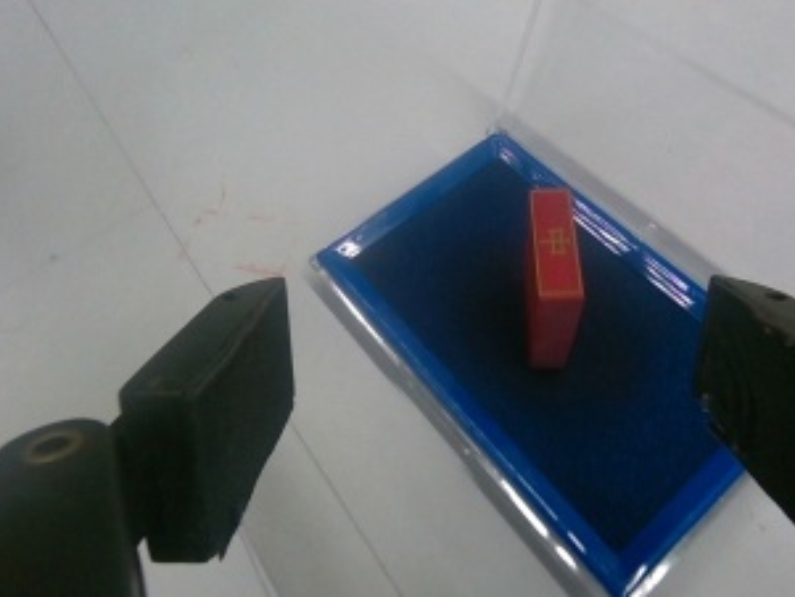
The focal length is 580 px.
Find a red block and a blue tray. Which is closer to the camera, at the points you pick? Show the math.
Red block: at (555, 278), depth ≈ 13.1 cm
Blue tray: at (413, 260), depth ≈ 18.8 cm
Comparison: 13.1 < 18.8
Closer to the camera: red block
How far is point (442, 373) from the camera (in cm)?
16.7
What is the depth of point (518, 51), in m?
0.260
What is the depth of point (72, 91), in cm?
27.0
